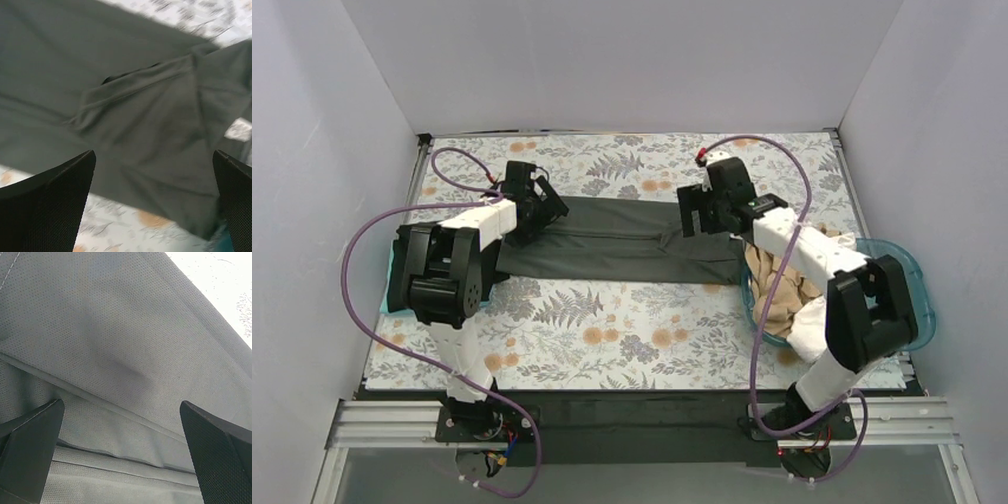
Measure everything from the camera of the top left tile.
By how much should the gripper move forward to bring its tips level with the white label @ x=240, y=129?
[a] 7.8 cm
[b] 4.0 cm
[a]
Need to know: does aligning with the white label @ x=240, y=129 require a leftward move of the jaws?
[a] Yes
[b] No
[b]
